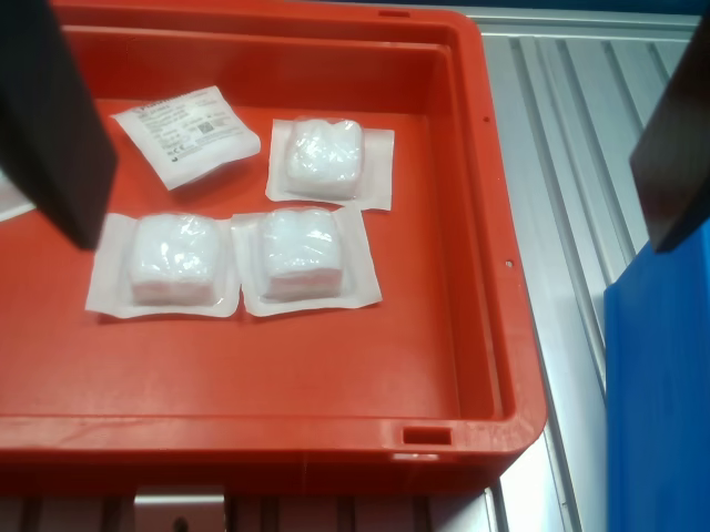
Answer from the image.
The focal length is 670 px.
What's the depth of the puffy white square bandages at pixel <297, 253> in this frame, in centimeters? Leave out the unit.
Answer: 39.7
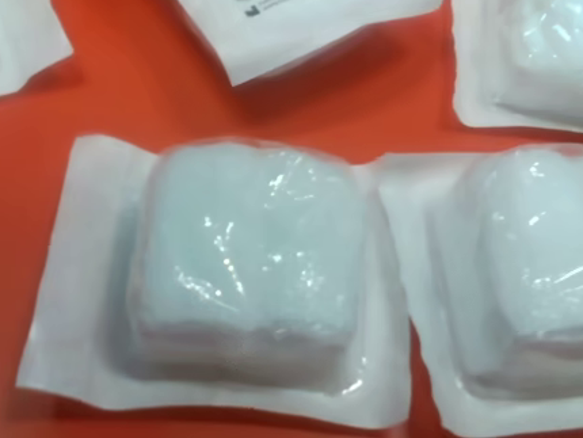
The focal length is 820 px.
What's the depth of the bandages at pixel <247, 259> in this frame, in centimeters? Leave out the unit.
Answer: 17.5
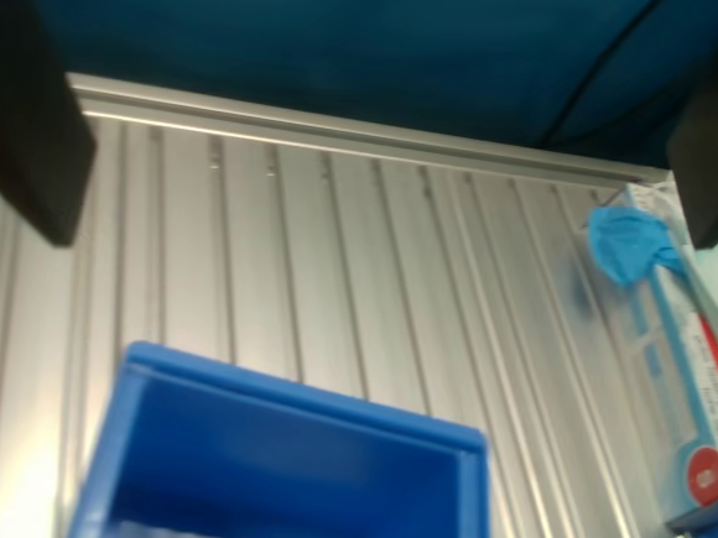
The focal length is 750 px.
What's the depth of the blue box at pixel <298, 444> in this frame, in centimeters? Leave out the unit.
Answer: 32.3
